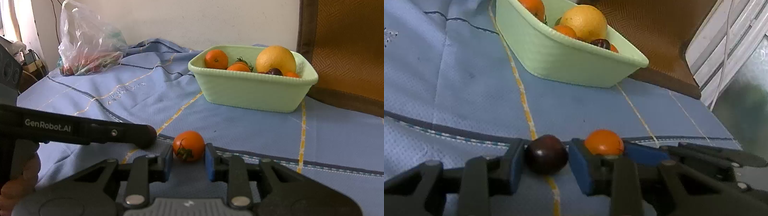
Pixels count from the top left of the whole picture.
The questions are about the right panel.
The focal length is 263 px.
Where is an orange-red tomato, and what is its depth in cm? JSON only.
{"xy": [604, 142], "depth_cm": 18.3}
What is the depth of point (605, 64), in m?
0.269
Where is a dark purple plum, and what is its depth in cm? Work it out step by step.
Pixel: (546, 155)
Opposite edges: (536, 138), (554, 174)
Span in pixels = √((554 − 536)² + (174 − 138)²) = 40 px
Actual span ≈ 2.4 cm
Depth = focal length × actual span / span in pixels = 263 × 2.4 / 40 = 15.8 cm
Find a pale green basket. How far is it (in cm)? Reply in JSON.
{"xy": [571, 60], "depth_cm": 24.8}
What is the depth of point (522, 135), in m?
0.182
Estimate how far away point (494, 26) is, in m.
0.306
